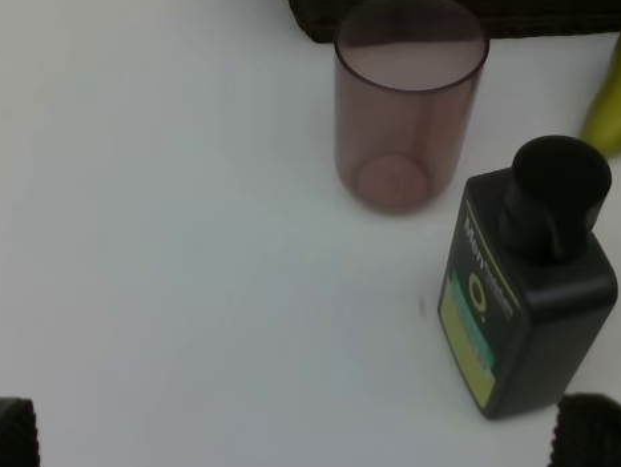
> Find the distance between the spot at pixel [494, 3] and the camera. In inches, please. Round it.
18 inches.
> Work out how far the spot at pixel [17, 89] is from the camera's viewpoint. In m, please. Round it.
0.45 meters.
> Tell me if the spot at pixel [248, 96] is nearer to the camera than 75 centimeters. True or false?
True.
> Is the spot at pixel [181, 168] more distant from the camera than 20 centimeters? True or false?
True.
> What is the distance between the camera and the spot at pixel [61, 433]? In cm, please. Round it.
34 centimeters.
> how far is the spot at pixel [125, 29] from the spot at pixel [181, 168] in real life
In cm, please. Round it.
11 centimeters.
